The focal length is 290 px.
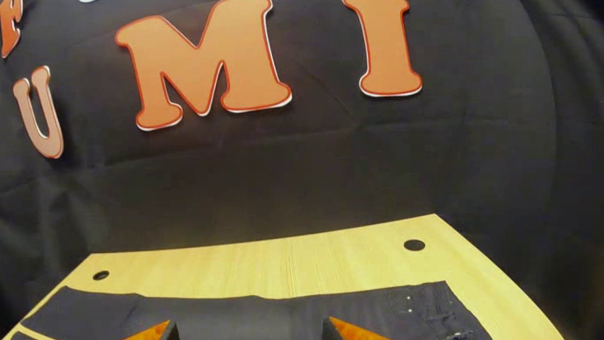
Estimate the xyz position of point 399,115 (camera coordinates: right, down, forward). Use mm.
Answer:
(254, -160, 684)

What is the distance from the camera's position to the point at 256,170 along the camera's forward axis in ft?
2.25

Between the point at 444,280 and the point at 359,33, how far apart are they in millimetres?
646

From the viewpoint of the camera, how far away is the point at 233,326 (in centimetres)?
41.8

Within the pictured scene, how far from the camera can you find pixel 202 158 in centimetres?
65.8

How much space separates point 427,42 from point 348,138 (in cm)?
38.2

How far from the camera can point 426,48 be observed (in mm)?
633

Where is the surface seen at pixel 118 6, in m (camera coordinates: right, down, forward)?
(-0.434, -0.515, 0.503)

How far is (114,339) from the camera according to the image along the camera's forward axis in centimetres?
35.1

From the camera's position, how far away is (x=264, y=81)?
24.18 inches

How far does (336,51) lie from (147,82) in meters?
0.46

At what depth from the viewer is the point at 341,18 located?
1.932ft

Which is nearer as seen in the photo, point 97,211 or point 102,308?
point 102,308

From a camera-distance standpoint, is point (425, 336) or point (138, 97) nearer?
point (425, 336)

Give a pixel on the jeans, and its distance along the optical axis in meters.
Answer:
(250, 335), 0.394 meters

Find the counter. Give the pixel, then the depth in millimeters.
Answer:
[294,264], 632 millimeters

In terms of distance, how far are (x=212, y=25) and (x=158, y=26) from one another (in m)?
0.13

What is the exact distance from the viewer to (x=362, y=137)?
69.2cm
